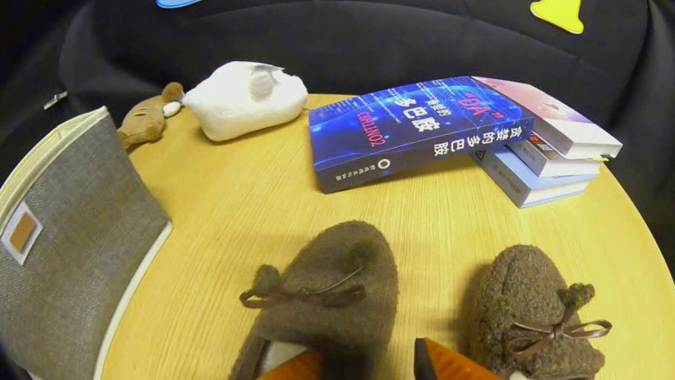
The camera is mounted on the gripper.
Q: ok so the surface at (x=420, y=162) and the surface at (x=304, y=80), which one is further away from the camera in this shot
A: the surface at (x=304, y=80)
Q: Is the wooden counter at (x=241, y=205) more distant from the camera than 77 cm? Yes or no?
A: no
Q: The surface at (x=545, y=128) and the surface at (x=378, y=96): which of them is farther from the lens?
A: the surface at (x=378, y=96)
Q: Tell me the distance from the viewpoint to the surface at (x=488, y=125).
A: 27.8 cm
